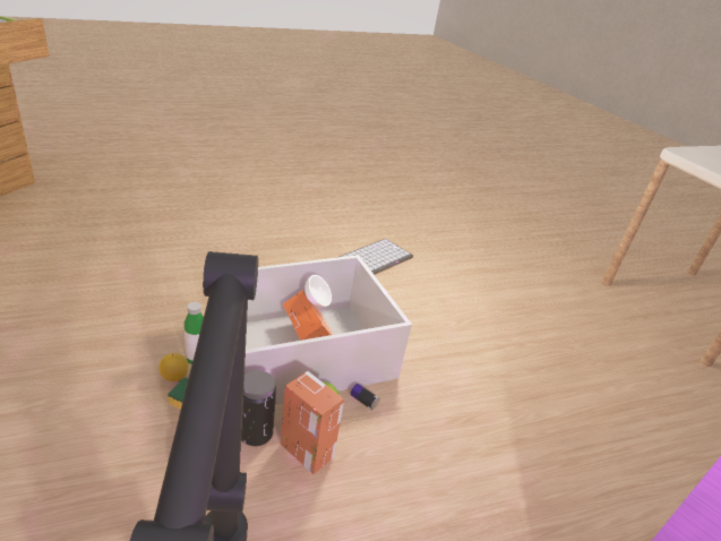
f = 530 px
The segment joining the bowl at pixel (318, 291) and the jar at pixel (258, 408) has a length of 0.43 m.
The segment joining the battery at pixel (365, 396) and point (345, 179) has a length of 1.27 m.
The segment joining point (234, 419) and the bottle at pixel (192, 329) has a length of 0.47 m.
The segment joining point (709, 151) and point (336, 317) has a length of 1.17 m.
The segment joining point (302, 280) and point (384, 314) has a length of 0.24 m.
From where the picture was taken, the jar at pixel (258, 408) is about 1.01 m away.
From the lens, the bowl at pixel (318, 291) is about 1.37 m away.
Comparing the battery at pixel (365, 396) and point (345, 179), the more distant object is point (345, 179).
